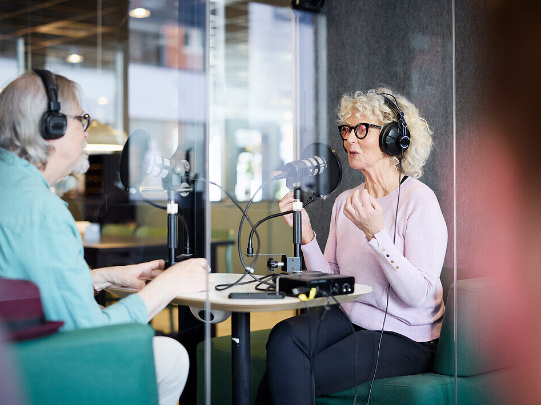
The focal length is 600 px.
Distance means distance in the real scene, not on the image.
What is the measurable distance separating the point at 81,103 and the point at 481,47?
1409 millimetres

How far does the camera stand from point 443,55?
2132 mm

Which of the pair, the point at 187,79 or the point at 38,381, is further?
the point at 187,79

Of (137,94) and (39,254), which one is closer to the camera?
(39,254)

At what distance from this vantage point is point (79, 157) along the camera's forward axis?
1.57m

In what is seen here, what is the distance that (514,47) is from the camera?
2205 millimetres

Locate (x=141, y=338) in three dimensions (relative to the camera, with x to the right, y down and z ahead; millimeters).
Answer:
(-294, 310, 1357)

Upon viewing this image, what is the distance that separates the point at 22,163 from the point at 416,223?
3.73 feet

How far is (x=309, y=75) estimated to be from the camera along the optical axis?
220 cm

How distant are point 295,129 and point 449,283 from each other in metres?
0.74

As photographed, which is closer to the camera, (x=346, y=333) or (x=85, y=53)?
(x=346, y=333)

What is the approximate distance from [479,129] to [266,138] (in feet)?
2.68

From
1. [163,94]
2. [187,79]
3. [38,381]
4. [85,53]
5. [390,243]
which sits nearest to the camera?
[38,381]

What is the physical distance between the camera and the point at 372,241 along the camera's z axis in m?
1.73

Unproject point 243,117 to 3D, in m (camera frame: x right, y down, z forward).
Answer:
(-0.13, -0.41, 2.91)

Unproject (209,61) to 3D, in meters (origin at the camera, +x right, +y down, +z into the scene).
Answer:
(-0.21, -0.50, 2.10)

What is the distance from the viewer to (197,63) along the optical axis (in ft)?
6.54

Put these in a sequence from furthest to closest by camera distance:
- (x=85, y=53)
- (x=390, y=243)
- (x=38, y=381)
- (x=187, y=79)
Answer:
(x=85, y=53) > (x=187, y=79) > (x=390, y=243) > (x=38, y=381)

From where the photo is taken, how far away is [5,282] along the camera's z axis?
129cm

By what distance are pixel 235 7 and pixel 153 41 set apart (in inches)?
38.6

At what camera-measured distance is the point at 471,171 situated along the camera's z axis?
83.5 inches

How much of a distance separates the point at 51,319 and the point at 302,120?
1151 mm

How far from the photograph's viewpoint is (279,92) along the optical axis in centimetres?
249
